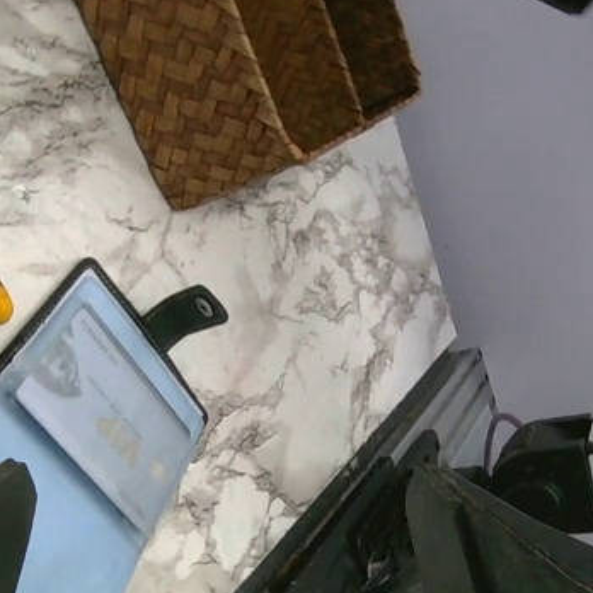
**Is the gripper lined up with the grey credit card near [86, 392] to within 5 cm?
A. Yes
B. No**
B.

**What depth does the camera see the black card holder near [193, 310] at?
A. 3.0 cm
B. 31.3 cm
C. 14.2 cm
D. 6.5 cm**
B.

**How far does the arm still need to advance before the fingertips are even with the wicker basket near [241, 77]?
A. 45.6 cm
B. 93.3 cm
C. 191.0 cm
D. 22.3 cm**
D.

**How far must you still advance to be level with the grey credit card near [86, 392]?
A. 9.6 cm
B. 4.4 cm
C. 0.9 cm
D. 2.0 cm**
A.

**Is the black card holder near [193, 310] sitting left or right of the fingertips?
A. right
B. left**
B.

